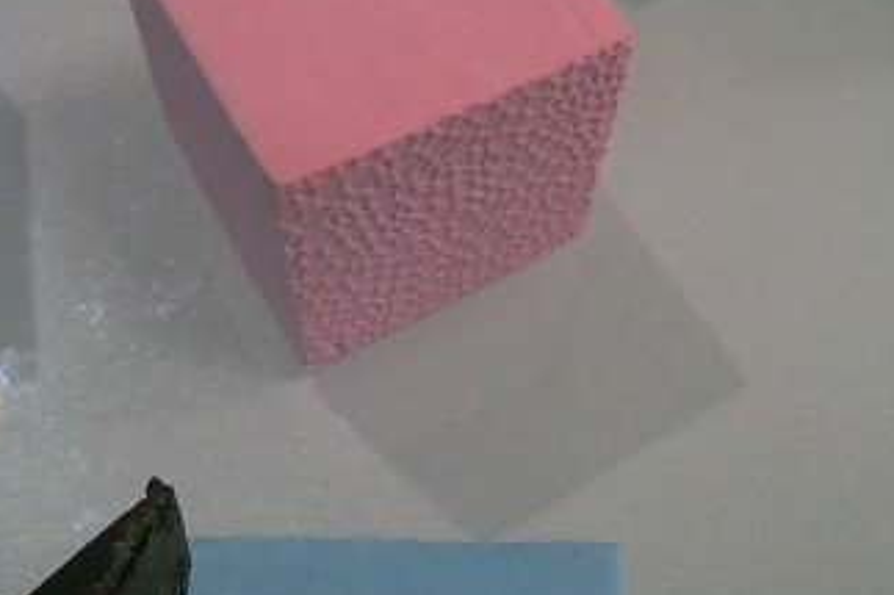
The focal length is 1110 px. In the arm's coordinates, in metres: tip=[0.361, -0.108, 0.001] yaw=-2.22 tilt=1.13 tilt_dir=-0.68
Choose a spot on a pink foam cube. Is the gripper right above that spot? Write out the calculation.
Pink foam cube: pixel (372, 67)
Spot straight below the gripper: (560, 573)
Gap right in the image: about -0.027 m
Gap up in the image: about 0.069 m
Image right, in the arm's axes = (cos(yaw), sin(yaw)) = (cos(-2.22), sin(-2.22)) = (-0.605, -0.797)
Image up, in the arm's axes = (-sin(yaw), cos(yaw)) = (0.797, -0.605)
Move = gap right * image right + gap up * image up = -0.027 * (-0.605, -0.797) + 0.069 * (0.797, -0.605) = (0.071, -0.020) m
New position = tip + move = (0.361, -0.108) + (0.071, -0.020) = (0.432, -0.128) m
Length of the move = sqrt(0.071^2 + (-0.020)^2) = 0.074 m
Lined up (within 0.02 m)? 0.074 >= 0.02, so no
